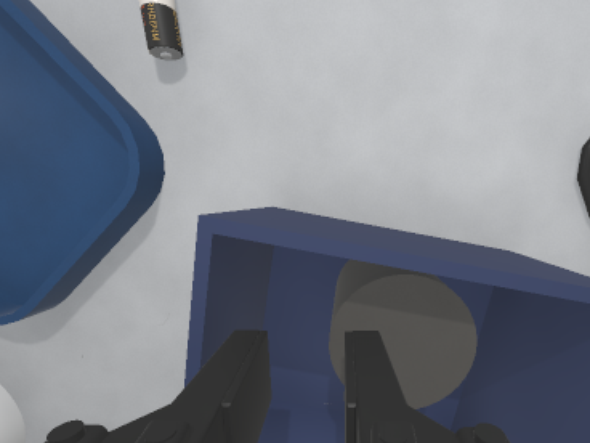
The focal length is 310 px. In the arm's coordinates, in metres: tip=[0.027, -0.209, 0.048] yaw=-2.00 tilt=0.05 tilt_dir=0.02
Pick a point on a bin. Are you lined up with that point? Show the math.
Bin: at (512, 382)
Where the gripper would land: (325, 290)
Gap right in the image ≈ 0.083 m
Gap up in the image ≈ -0.029 m
Image right, in the arm's axes = (cos(yaw), sin(yaw)) = (cos(-2.00), sin(-2.00)) = (-0.416, -0.909)
Image up, in the arm's axes = (-sin(yaw), cos(yaw)) = (0.909, -0.416)
Move = gap right · image right + gap up · image up = 0.083 · (-0.416, -0.909) + (-0.029) · (0.909, -0.416) = (-0.061, -0.063) m
New position = tip + move = (0.027, -0.209) + (-0.061, -0.063) = (-0.034, -0.272) m
Length of the move = √((-0.061)² + (-0.063)²) = 0.088 m
Lined up (within 0.02 m)? 0.088 ≥ 0.02, so no
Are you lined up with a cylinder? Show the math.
Cylinder: at (408, 326)
Where the gripper would land: (325, 290)
Gap right in the image ≈ 0.032 m
Gap up in the image ≈ 0.007 m (measured in the arm's xy plane; from this camera angle, the point appears below the landing spot)
Image right, in the arm's axes = (cos(yaw), sin(yaw)) = (cos(-2.00), sin(-2.00)) = (-0.416, -0.909)
Image up, in the arm's axes = (-sin(yaw), cos(yaw)) = (0.909, -0.416)
Move = gap right · image right + gap up · image up = 0.032 · (-0.416, -0.909) + 0.007 · (0.909, -0.416) = (-0.007, -0.032) m
New position = tip + move = (0.027, -0.209) + (-0.007, -0.032) = (0.020, -0.241) m
Length of the move = √((-0.007)² + (-0.032)²) = 0.033 m
Lined up (within 0.02 m)? 0.033 ≥ 0.02, so no
